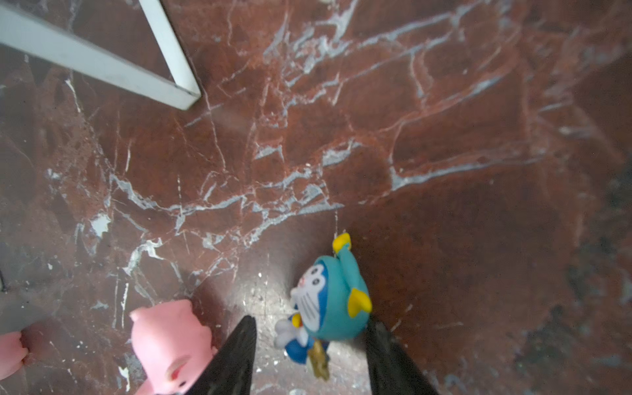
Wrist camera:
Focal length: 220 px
Measured from the fingertips in the gripper frame, the pink pig near (x=174, y=351) lies 6 centimetres to the left, 2 centimetres down and 0 centimetres forward.
